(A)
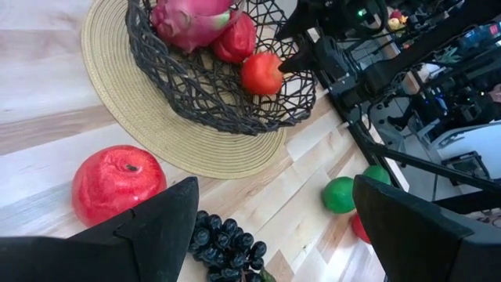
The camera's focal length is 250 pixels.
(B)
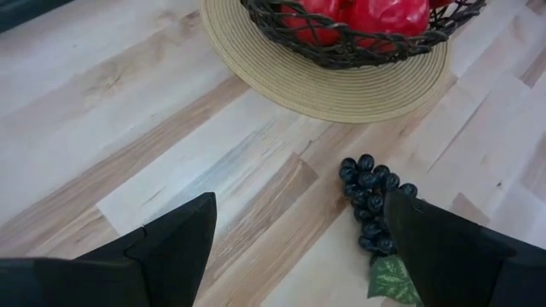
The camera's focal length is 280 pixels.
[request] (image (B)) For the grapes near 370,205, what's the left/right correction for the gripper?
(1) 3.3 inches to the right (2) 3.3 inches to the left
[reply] 1
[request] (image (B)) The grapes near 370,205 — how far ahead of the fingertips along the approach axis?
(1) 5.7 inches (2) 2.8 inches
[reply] 1
